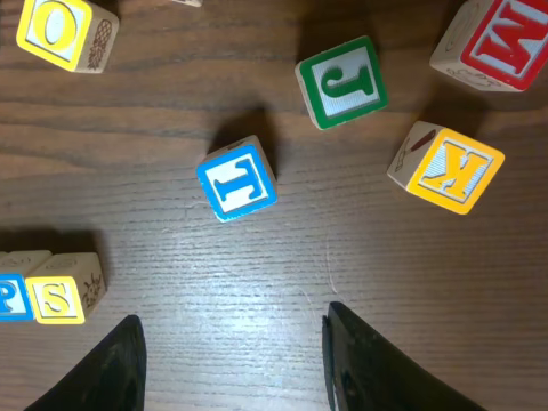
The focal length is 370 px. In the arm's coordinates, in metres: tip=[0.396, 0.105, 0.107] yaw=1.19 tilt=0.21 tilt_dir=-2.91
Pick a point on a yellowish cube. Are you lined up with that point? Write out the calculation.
Yellowish cube: pixel (444, 167)
Spot straight below the gripper: (250, 213)
Offset right in the image ≈ 0.084 m
Offset up in the image ≈ 0.033 m
Image right, in the arm's axes = (cos(yaw), sin(yaw)) = (cos(1.19), sin(1.19)) = (0.372, 0.928)
Image up, in the arm's axes = (-sin(yaw), cos(yaw)) = (-0.928, 0.372)
Move = offset right × image right + offset up × image up = 0.084 × (0.372, 0.928) + 0.033 × (-0.928, 0.372) = (0.001, 0.090) m
Target = tip + move = (0.396, 0.105) + (0.001, 0.090) = (0.397, 0.195) m
Distance to move = √(0.001² + 0.090²) = 0.090 m
Lined up (within 0.02 m)? 0.090 ≥ 0.02, so no
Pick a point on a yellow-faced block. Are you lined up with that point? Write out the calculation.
Yellow-faced block: pixel (53, 290)
Spot straight below the gripper: (250, 213)
Offset right in the image ≈ -0.105 m
Offset up in the image ≈ -0.039 m
Image right, in the arm's axes = (cos(yaw), sin(yaw)) = (cos(1.19), sin(1.19)) = (0.372, 0.928)
Image up, in the arm's axes = (-sin(yaw), cos(yaw)) = (-0.928, 0.372)
Move = offset right × image right + offset up × image up = -0.105 × (0.372, 0.928) + (-0.039) × (-0.928, 0.372) = (-0.003, -0.112) m
Target = tip + move = (0.396, 0.105) + (-0.003, -0.112) = (0.393, -0.007) m
Distance to move = √((-0.003)² + (-0.112)²) = 0.112 m
Lined up (within 0.02 m)? 0.112 ≥ 0.02, so no
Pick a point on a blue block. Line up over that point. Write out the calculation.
Blue block: pixel (233, 175)
Spot straight below the gripper: (250, 213)
Offset right in the image ≈ -0.007 m
Offset up in the image ≈ 0.027 m
Image right, in the arm's axes = (cos(yaw), sin(yaw)) = (cos(1.19), sin(1.19)) = (0.372, 0.928)
Image up, in the arm's axes = (-sin(yaw), cos(yaw)) = (-0.928, 0.372)
Move = offset right × image right + offset up × image up = -0.007 × (0.372, 0.928) + 0.027 × (-0.928, 0.372) = (-0.028, 0.004) m
Target = tip + move = (0.396, 0.105) + (-0.028, 0.004) = (0.368, 0.109) m
Distance to move = √((-0.028)² + 0.004²) = 0.028 m
Lined up before the move (within 0.02 m)? 0.028 ≥ 0.02, so no
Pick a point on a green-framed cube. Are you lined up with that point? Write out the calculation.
Green-framed cube: pixel (339, 74)
Spot straight below the gripper: (250, 213)
Offset right in the image ≈ 0.037 m
Offset up in the image ≈ 0.071 m
Image right, in the arm's axes = (cos(yaw), sin(yaw)) = (cos(1.19), sin(1.19)) = (0.372, 0.928)
Image up, in the arm's axes = (-sin(yaw), cos(yaw)) = (-0.928, 0.372)
Move = offset right × image right + offset up × image up = 0.037 × (0.372, 0.928) + 0.071 × (-0.928, 0.372) = (-0.052, 0.061) m
Target = tip + move = (0.396, 0.105) + (-0.052, 0.061) = (0.344, 0.166) m
Distance to move = √((-0.052)² + 0.061²) = 0.080 m
Lined up (within 0.02 m)? 0.080 ≥ 0.02, so no
